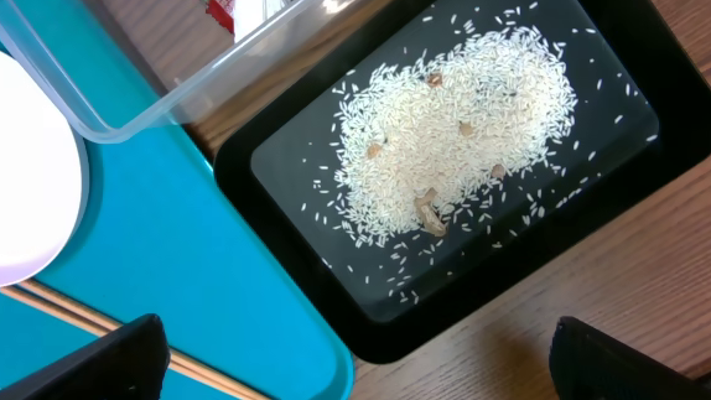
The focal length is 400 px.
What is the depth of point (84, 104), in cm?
21.7
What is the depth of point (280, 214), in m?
0.304
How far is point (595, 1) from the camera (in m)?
0.257
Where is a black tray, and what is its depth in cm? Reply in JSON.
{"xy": [383, 327], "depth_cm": 30.9}
